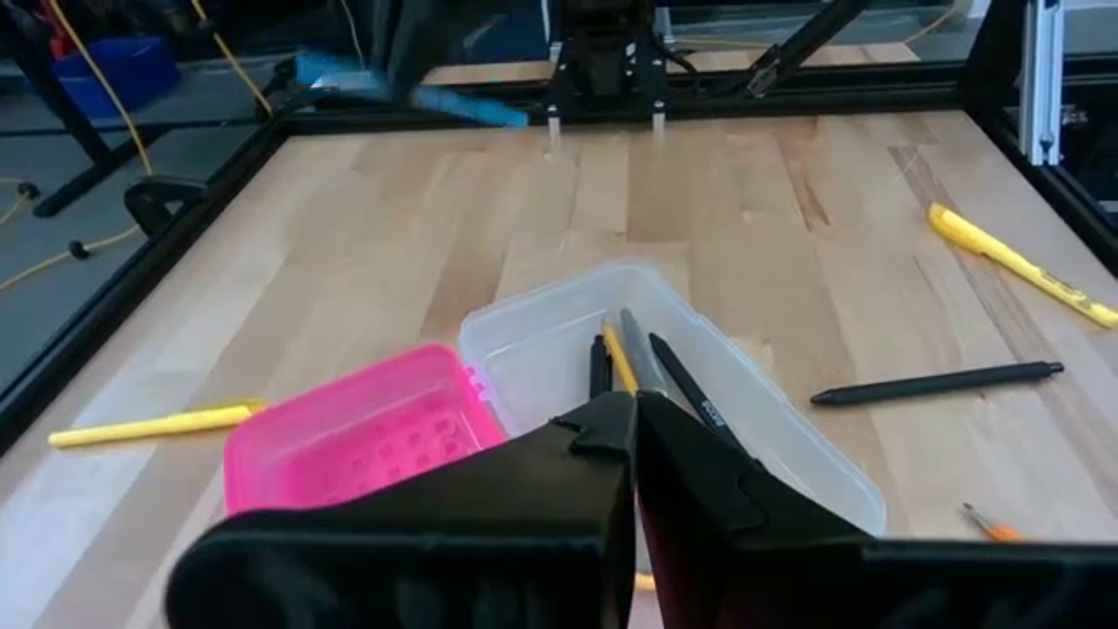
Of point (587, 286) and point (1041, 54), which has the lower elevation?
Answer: point (587, 286)
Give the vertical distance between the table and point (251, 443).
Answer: 2.7 cm
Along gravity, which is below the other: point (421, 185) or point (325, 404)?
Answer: point (421, 185)
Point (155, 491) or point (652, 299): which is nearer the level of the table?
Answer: point (155, 491)
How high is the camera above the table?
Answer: 27.3 cm
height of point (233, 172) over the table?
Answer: 1.6 cm
